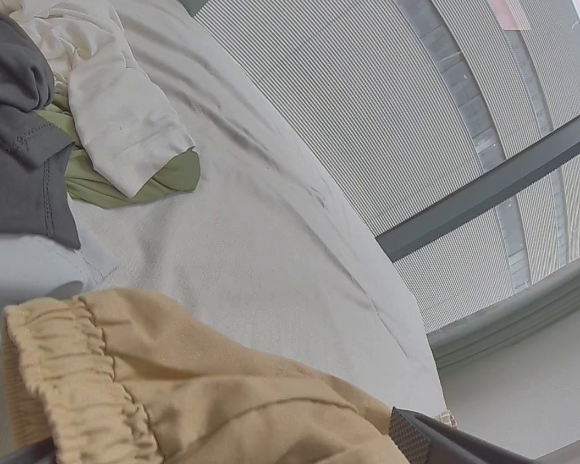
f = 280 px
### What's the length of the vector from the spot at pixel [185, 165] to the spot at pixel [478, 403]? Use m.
Somewhere around 2.103 m.

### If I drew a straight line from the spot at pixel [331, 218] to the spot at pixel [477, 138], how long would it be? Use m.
That's roughly 1.009 m.

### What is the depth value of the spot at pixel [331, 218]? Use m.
Roughly 0.723 m.

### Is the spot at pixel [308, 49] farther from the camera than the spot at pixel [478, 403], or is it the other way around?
The spot at pixel [478, 403] is the more distant one.

